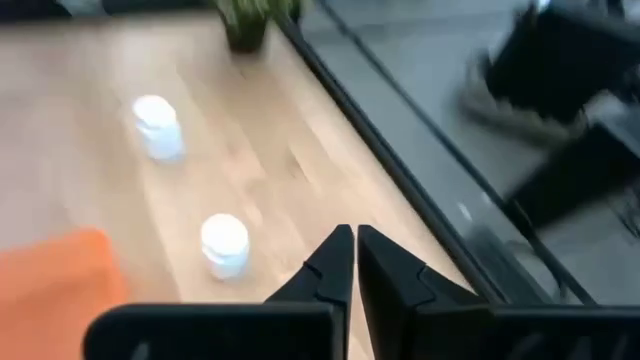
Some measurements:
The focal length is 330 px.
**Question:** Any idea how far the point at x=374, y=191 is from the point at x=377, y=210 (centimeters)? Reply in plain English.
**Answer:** They're about 2.8 cm apart.

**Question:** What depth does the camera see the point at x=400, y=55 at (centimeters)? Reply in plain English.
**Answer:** 211.0 cm from the camera.

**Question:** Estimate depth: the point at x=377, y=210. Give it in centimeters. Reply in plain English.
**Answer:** I'd estimate 41.2 cm.

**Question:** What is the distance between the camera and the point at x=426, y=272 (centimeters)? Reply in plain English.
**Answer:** Close to 7.0 cm.

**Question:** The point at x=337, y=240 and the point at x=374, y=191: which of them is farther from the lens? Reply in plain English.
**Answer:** The point at x=374, y=191 is further away.

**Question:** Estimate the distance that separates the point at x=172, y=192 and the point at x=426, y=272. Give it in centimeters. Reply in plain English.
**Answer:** Estimated: 35.4 cm.

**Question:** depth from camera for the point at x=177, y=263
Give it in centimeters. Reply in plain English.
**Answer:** Looks like 32.6 cm.

